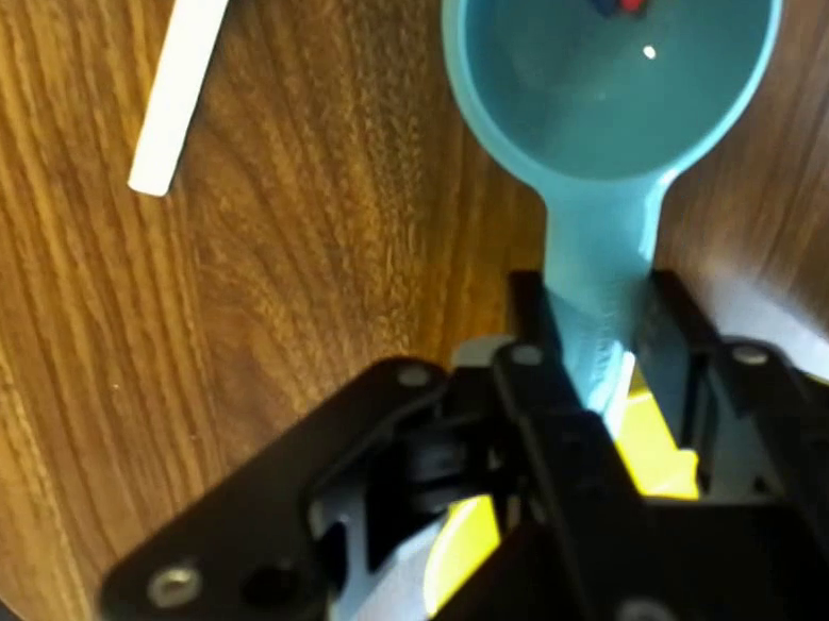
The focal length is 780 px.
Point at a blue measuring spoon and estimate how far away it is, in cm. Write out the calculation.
Location: (613, 100)
Edge pixels: (443, 53), (701, 158)
Size in pixels = √((701 − 443)² + (158 − 53)²) = 279 px
True size ≈ 5.4 cm
Distance from the camera = focal length × true size ÷ size in pixels = 780 × 5.4 ÷ 279 = 15.1 cm
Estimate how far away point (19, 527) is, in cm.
31.2
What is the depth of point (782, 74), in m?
0.260
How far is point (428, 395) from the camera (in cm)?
11.5
